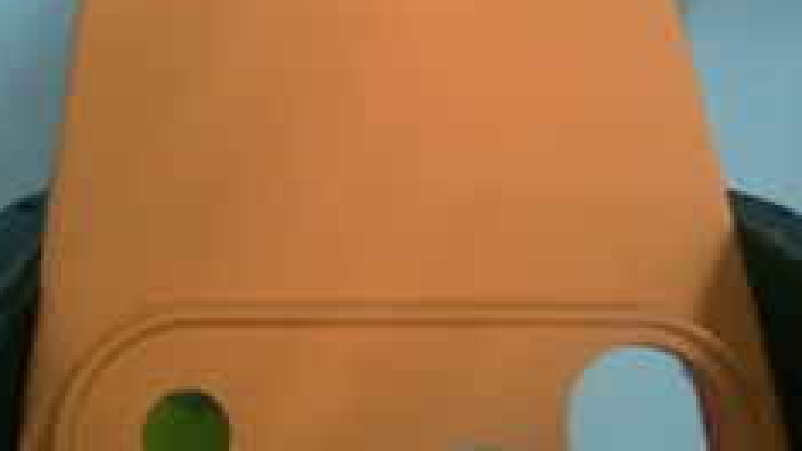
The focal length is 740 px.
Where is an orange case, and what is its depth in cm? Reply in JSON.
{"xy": [387, 206], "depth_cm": 7.2}
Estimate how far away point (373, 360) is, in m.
0.07
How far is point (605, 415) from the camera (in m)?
0.16
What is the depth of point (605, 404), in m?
0.17
